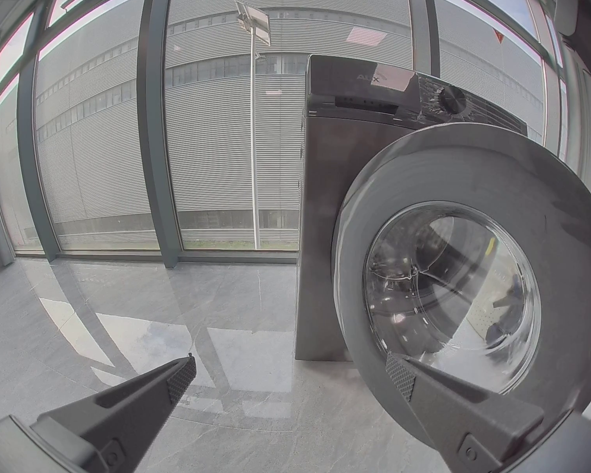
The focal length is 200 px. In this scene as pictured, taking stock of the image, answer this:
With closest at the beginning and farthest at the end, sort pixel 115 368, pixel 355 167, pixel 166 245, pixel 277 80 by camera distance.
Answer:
pixel 355 167, pixel 115 368, pixel 277 80, pixel 166 245

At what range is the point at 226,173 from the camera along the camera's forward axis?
1.105 meters

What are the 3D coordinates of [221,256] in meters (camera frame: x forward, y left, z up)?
(1.231, 0.463, -0.124)

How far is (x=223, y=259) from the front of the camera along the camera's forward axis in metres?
1.239

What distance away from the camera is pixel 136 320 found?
727mm

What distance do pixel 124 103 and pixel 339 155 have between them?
1.329m

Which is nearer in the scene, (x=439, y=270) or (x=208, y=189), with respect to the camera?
(x=439, y=270)

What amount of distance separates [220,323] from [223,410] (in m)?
0.376

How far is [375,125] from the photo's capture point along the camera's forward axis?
1.140ft

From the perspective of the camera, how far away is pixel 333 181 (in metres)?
0.395

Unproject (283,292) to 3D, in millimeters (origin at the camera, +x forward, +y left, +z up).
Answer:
(998, 58, -281)

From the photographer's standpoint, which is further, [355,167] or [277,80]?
[277,80]

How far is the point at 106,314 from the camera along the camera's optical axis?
0.726 m

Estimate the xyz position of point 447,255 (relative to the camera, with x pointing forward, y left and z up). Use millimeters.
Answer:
(514, -442, -46)

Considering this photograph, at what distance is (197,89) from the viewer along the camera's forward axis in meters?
0.918

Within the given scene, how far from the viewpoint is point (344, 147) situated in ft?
1.208

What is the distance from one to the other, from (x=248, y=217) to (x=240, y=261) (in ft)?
0.928

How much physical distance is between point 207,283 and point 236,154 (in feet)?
2.385

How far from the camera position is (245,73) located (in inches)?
35.39

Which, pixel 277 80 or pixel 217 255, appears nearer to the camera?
pixel 277 80

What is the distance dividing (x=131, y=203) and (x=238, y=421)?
135.5 cm

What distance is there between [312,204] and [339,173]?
8.2 centimetres

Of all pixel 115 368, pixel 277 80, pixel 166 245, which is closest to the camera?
pixel 115 368
